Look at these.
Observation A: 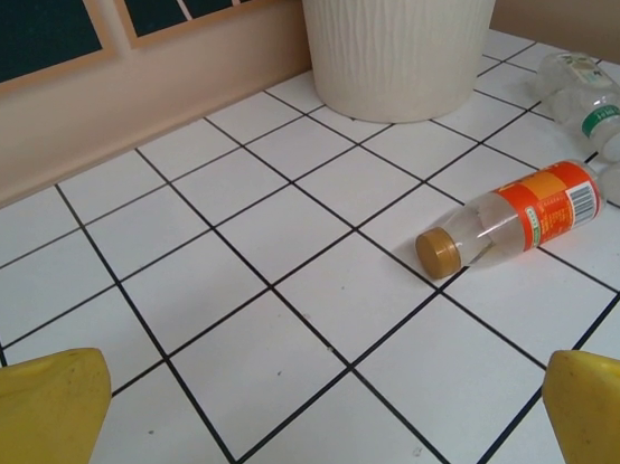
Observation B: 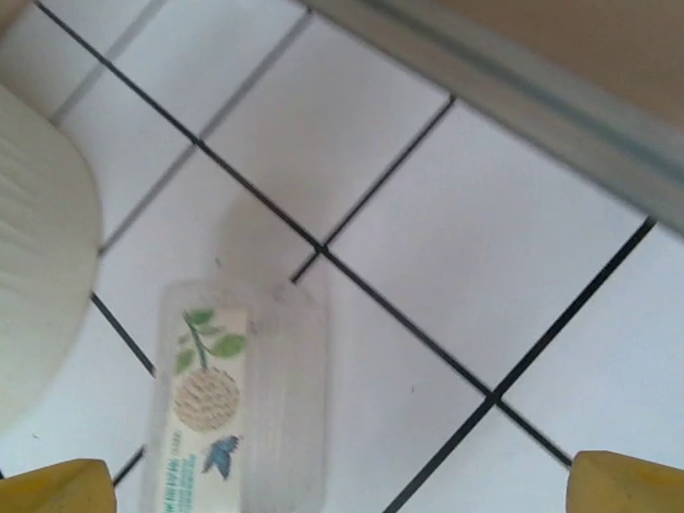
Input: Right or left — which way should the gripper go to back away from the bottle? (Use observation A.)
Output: left
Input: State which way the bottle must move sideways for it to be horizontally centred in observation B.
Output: right
